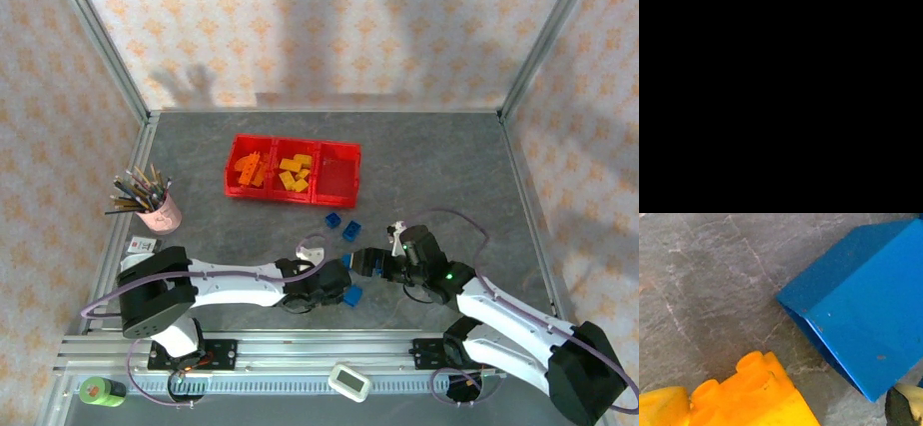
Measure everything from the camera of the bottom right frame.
Query: Is the yellow brick @ (746, 408) positioned less than 1 centimeter from the arm's fingertips?
Result: nope
